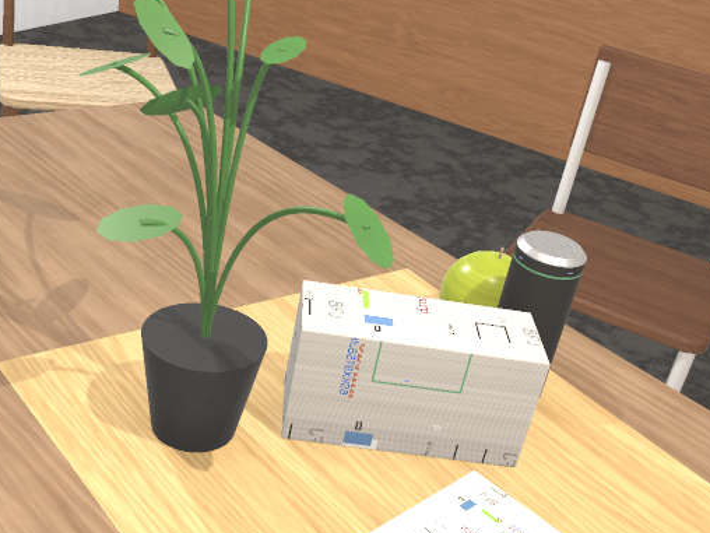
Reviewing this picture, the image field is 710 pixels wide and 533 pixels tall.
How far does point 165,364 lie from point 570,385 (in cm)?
36.5

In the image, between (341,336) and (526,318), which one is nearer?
(341,336)

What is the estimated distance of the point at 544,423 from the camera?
755 mm

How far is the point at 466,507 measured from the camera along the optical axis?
2.009 ft

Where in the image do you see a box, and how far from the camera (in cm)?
[411, 375], 65.7 cm

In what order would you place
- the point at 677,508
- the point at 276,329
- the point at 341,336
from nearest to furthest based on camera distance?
the point at 341,336 < the point at 677,508 < the point at 276,329

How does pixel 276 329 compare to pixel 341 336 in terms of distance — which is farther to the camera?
pixel 276 329

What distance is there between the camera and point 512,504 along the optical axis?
0.623 m

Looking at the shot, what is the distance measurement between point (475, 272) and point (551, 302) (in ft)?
0.335

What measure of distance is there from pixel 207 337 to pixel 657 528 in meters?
0.335

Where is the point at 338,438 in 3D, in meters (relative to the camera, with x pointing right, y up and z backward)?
(-0.011, -0.121, -0.680)

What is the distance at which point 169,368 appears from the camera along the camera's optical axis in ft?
1.990

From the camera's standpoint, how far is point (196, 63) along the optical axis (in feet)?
1.791

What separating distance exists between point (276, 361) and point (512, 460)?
7.80 inches

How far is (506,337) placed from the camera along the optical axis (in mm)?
676

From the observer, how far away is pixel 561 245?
0.727 metres

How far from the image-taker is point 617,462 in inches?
28.64

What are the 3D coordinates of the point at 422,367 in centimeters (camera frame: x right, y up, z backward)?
(4.6, -6.8, -65.4)
